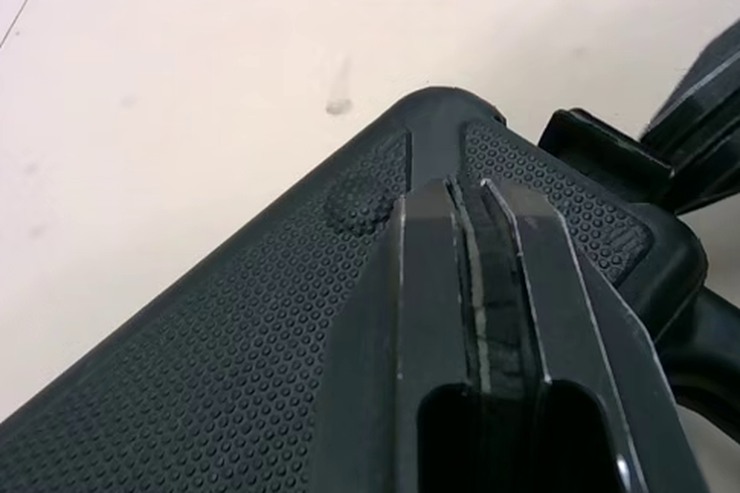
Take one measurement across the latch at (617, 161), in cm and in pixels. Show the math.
Physical size ~ 3.0 cm
Opposite edges: (550, 121), (665, 190)
Size in pixels = sqrt((665 - 550)**2 + (190 - 121)**2) = 134 px
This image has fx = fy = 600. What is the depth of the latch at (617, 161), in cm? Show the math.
Depth = focal length * physical size / size in pixels = 600 * 3.0 / 134 = 13.4 cm
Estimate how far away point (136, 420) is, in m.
0.105
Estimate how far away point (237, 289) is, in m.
0.111
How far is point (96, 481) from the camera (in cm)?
9.9
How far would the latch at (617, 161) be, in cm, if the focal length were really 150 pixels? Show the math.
Depth = focal length * physical size / size in pixels = 150 * 3.0 / 134 = 3.4 cm
